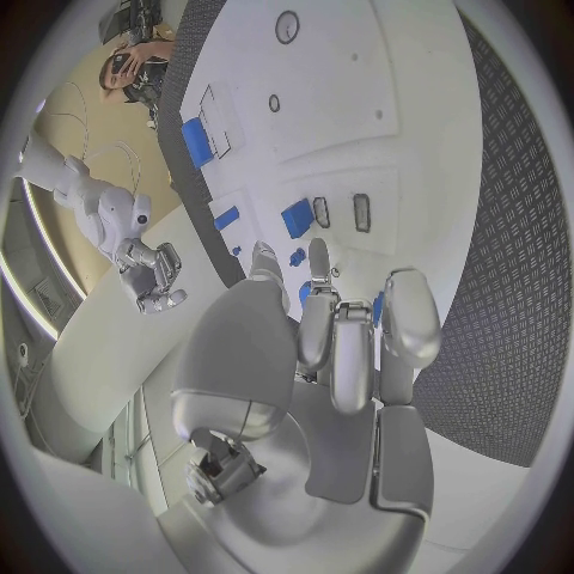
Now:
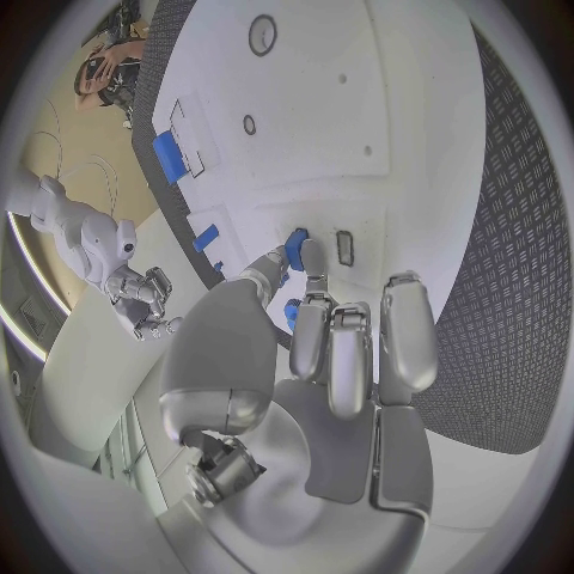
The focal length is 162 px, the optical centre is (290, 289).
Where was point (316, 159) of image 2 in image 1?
[333, 127]
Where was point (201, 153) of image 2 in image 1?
[228, 133]
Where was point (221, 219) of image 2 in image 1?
[243, 199]
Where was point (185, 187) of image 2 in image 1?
[210, 173]
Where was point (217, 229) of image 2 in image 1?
[237, 210]
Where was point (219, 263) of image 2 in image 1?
[237, 248]
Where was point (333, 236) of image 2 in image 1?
[350, 200]
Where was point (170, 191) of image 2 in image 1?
[194, 179]
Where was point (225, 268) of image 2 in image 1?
[242, 252]
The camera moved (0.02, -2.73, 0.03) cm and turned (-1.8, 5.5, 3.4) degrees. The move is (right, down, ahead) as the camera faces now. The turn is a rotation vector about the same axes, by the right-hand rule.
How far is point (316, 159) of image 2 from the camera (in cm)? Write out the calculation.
Same point in image 1: (333, 127)
Lens distortion: too large to triangulate
Depth by eye ≈ 8.2 cm
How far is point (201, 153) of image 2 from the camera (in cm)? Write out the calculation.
Same point in image 1: (228, 133)
Lens distortion: too large to triangulate
Depth by eye ≈ 12.3 cm
